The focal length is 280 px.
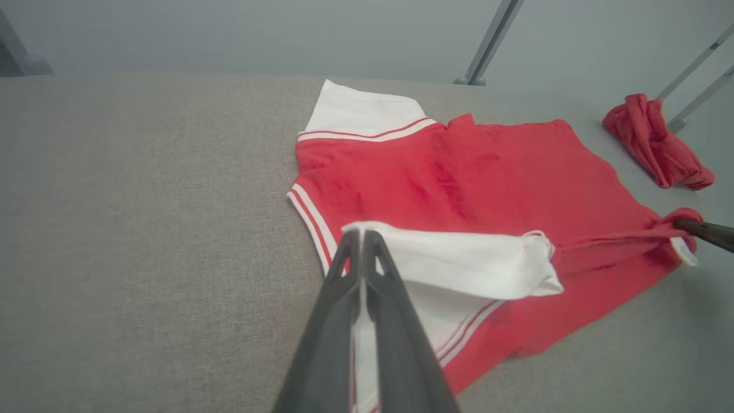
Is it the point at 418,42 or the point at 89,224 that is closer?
the point at 89,224

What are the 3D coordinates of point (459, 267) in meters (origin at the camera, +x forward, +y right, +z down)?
(0.132, 0.044, 0.022)

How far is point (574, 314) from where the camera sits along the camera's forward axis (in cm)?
23.0

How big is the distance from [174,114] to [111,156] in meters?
0.071

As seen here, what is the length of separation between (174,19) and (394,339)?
0.689 metres

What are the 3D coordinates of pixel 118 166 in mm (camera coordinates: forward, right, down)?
(214, -194, -42)

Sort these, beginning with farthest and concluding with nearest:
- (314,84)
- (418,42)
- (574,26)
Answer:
(574,26), (418,42), (314,84)

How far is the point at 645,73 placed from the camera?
978 millimetres

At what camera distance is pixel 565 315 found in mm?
227

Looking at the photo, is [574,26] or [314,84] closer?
[314,84]

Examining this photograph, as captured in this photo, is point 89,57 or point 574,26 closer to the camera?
point 89,57

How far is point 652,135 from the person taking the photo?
40.7 cm

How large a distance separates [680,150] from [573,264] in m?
0.322

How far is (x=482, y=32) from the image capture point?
0.693 m

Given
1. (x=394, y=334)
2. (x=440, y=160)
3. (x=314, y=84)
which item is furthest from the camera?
(x=314, y=84)

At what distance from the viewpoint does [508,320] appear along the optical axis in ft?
0.676

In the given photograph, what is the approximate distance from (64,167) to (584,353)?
1.412 feet

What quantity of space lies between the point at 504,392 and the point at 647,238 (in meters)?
0.233

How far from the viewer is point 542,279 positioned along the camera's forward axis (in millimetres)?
147

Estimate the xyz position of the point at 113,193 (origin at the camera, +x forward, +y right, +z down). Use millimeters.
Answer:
(200, -185, -20)

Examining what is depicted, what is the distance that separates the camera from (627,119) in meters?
0.433

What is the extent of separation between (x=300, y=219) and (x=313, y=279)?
0.049 m

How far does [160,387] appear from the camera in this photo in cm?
14.5
